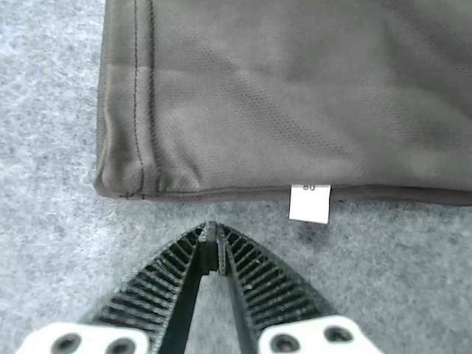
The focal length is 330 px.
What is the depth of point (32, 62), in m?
0.146
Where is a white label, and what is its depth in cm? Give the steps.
Position in the image: (309, 203)
Endpoints: (290, 202), (329, 204)
Apparent size = √((329 − 290)² + (204 − 202)²) = 39 px
Actual size ≈ 1.4 cm
Distance = focal length × actual size ÷ apparent size = 330 × 1.4 ÷ 39 = 11.8 cm
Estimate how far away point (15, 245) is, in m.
0.136
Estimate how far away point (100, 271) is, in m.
0.134
